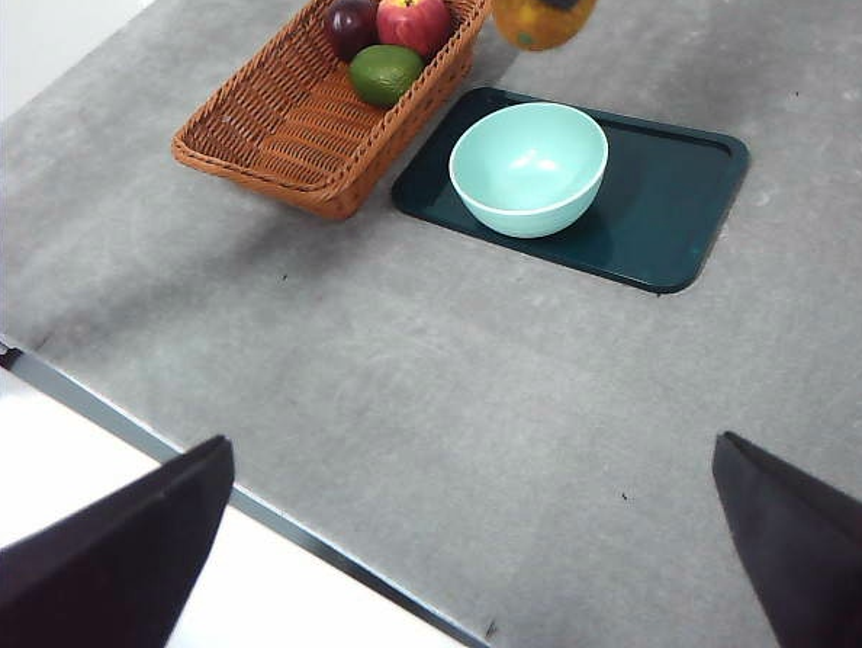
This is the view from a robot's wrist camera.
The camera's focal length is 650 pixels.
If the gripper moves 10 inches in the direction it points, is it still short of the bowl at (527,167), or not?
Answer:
Yes.
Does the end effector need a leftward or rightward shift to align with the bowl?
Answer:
right
